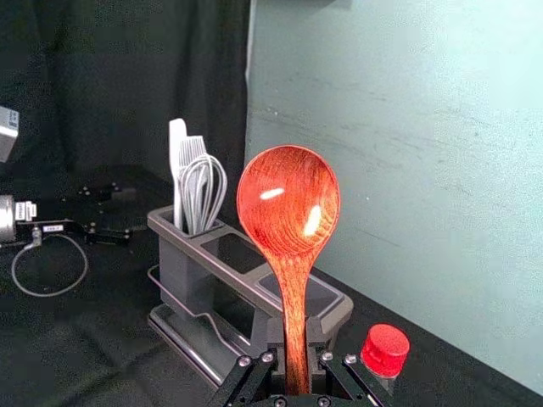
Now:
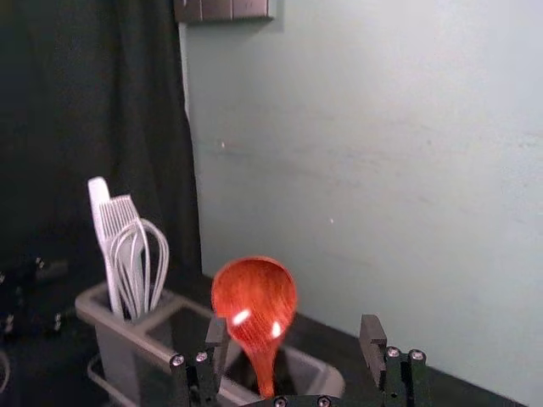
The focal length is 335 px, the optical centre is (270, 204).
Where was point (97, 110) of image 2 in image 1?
[168, 67]
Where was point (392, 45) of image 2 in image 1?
[456, 33]
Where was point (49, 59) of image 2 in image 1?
[134, 15]
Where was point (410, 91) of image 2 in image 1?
[466, 81]
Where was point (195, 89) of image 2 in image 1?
[257, 57]
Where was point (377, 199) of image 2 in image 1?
[415, 184]
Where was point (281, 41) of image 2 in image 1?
[346, 18]
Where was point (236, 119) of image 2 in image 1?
[291, 90]
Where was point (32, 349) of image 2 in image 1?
[100, 257]
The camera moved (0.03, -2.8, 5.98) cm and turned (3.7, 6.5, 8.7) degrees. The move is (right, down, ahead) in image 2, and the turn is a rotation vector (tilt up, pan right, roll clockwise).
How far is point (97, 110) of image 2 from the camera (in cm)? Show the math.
In image 1: (168, 67)
Lens distortion: small
Corrected for the turn = (168, 67) rotated by (-3.7, -6.5, -8.7) degrees = (109, 106)
Shift in x = 109 - 97 = 12 px
Pixels from centre = 109 - 270 = -161 px
Depth = (focal length · move right - pixels from centre · move ahead) / shift = (335 · 0.03 - (-161) · 5.98) / 12 = (10.05 - (-962.78)) / 12 = 972.83 / 12 = 81.1 cm
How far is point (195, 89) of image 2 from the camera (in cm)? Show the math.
In image 1: (257, 57)
Lens distortion: small
Corrected for the turn = (257, 57) rotated by (-3.7, -6.5, -8.7) degrees = (199, 87)
Shift in x = 199 - 195 = 4 px, too small to triangulate
Depth by eye ≈ 89.2 cm
